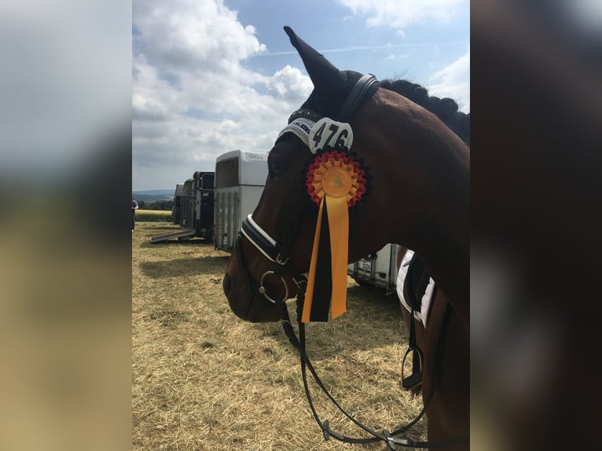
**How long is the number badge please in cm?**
approx. 7.8 centimeters

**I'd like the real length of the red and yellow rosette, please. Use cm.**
approx. 30.4 centimeters

